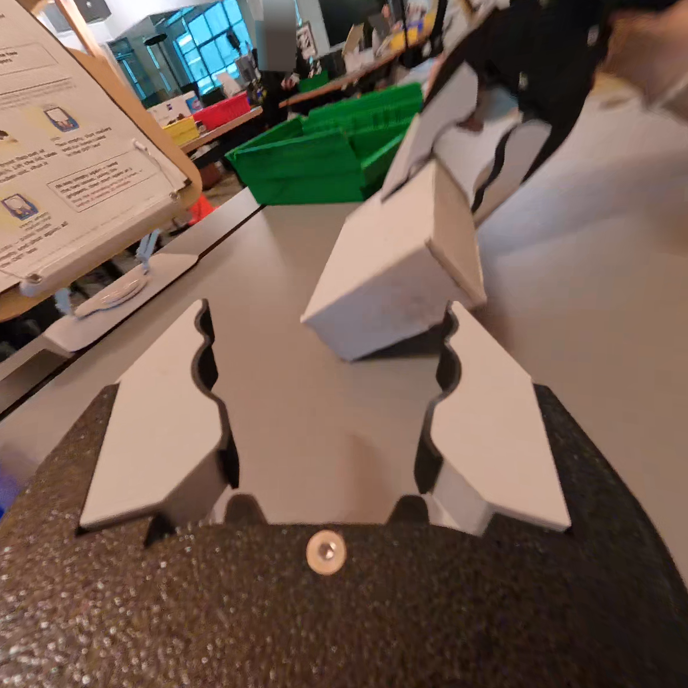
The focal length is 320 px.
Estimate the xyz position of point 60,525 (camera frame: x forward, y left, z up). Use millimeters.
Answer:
(56, 50, -32)

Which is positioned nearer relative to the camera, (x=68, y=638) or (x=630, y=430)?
(x=68, y=638)

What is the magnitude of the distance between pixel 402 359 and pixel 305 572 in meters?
0.197

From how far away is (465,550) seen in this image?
53 mm

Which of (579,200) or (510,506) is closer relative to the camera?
(510,506)

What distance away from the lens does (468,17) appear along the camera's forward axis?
0.840 metres

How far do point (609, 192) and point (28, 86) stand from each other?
25.22 inches

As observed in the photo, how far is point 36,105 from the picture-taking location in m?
0.350

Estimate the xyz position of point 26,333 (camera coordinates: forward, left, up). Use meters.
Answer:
(1.562, 1.617, 0.055)

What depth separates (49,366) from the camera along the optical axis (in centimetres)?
40.3

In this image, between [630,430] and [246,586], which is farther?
[630,430]

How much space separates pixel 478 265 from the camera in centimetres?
20.5

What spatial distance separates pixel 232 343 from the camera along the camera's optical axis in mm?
318

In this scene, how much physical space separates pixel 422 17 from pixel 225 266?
531.6cm

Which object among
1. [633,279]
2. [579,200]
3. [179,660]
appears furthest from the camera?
[579,200]

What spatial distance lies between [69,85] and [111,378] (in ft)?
1.230

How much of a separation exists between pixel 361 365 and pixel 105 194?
0.391 meters

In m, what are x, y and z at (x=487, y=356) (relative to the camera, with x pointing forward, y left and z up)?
(0.101, -0.043, -0.003)

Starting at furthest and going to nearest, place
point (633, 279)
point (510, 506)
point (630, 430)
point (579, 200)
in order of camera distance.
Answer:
point (579, 200), point (633, 279), point (630, 430), point (510, 506)

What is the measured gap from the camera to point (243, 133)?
79.46 inches

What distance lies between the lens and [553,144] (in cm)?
23.6

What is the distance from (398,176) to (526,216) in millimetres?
154

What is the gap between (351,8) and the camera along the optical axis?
4385mm
